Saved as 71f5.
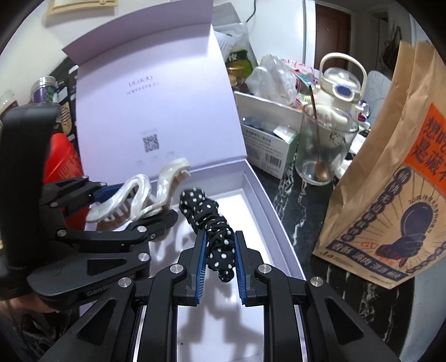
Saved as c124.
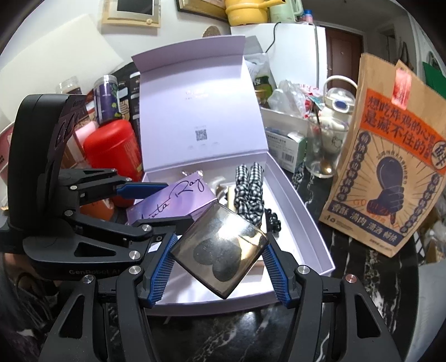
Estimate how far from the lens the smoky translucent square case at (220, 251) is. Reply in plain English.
About 86 millimeters from the camera.

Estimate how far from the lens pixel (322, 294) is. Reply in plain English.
54 millimeters from the camera.

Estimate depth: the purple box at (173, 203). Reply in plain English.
About 159 millimeters from the camera.

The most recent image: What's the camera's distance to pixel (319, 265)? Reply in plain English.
I'd estimate 150 millimeters.

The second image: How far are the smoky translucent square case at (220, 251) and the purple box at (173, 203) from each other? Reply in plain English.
My estimate is 88 millimeters.

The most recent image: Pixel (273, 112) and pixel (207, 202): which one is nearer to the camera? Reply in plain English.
Pretty sure it's pixel (207, 202).

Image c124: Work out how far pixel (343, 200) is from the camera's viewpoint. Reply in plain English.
Depth: 182 millimeters.

